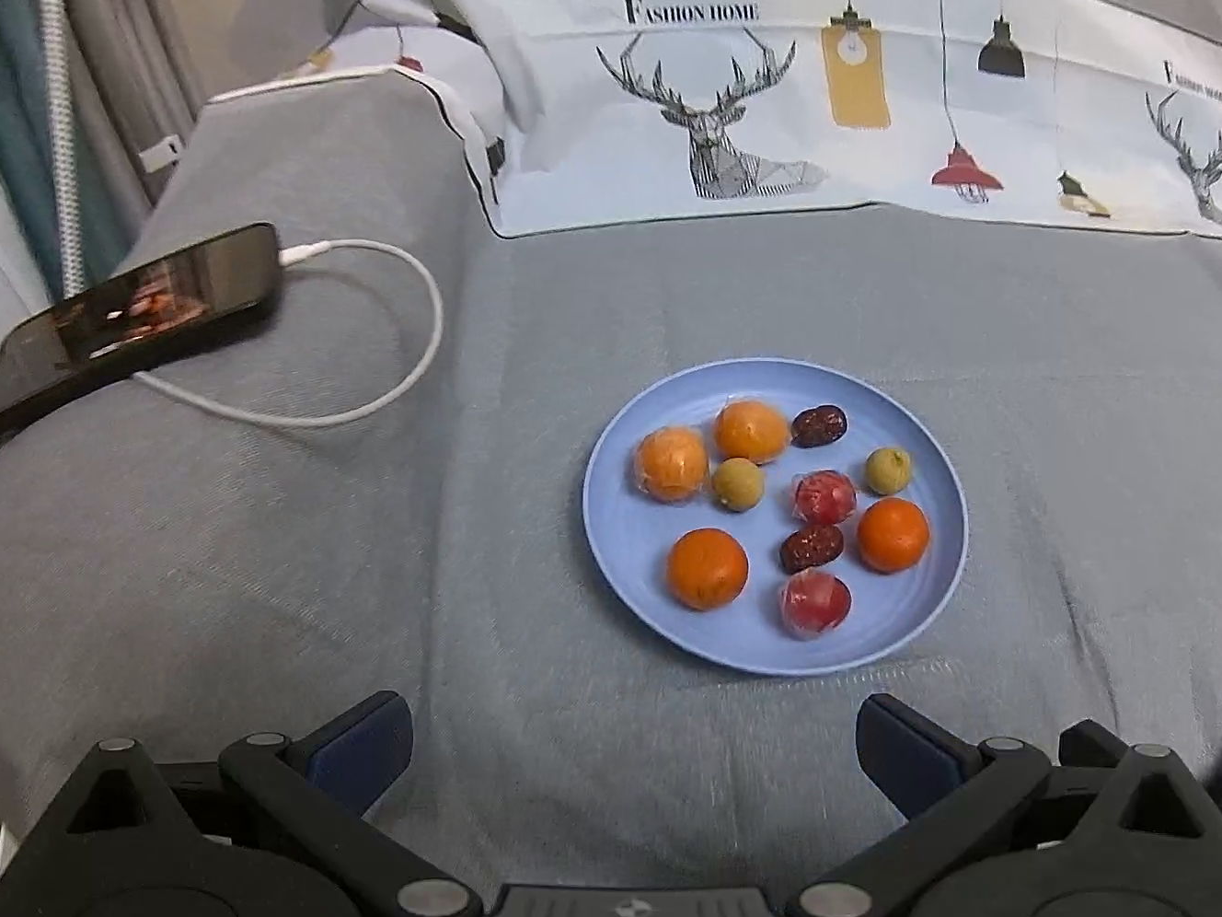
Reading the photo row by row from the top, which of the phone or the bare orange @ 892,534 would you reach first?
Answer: the phone
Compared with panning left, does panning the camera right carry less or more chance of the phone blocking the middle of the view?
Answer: less
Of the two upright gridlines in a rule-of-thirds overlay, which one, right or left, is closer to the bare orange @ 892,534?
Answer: right
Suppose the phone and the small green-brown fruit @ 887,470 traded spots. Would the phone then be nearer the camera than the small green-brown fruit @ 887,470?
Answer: no
